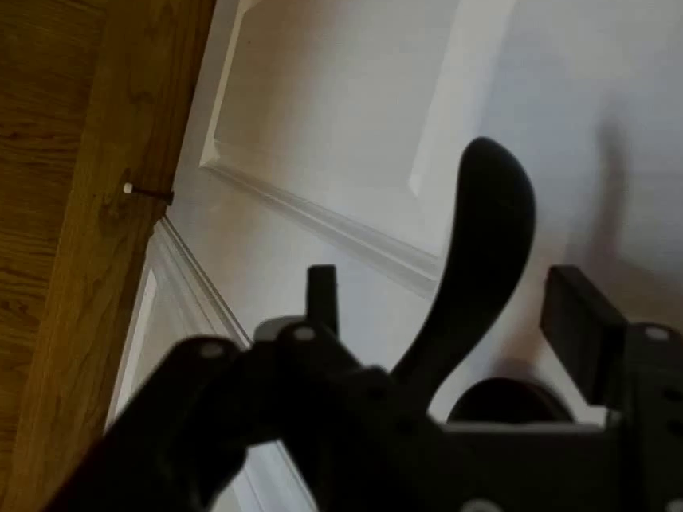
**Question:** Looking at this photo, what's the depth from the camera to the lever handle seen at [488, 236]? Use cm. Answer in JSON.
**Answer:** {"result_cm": 17.3}

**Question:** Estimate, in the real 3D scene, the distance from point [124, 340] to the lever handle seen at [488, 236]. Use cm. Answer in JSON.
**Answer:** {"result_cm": 100.6}

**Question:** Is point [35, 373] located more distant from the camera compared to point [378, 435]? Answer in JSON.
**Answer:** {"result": true}

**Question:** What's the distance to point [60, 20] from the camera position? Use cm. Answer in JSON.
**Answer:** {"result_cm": 91.6}

